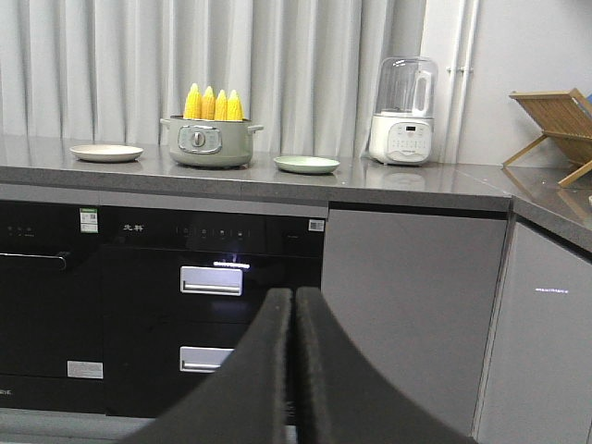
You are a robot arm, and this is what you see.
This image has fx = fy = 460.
Query: What's the straight distance from the white plate at pixel 106,154 over to the pot at pixel 210,142?
Result: Best guess: 0.9 ft.
Query: The white plate at pixel 106,154: more than 7 ft from the lens or not? Answer yes or no.
Result: no
Query: Not the pixel distance, the real one: how far is the point at 245,318 from the point at 576,158?
Result: The distance is about 4.2 ft.
Query: Find the distance between the pot at pixel 210,142 and the camera.
Result: I'd estimate 4.1 ft.
Query: Find the distance between the point at 481,142 and the camera.
Result: About 5.8 ft.
